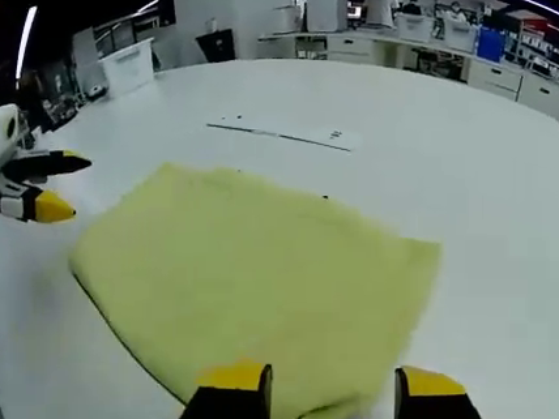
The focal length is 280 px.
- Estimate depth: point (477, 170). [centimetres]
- It's about 30 centimetres away.
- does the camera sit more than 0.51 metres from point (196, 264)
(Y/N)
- N
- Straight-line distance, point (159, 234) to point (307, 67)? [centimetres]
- It's about 75 centimetres.
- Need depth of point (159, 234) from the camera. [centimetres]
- That's 28 centimetres.
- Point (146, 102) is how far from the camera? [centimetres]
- 79 centimetres.
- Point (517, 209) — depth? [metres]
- The camera is 0.24 metres from point (517, 209).
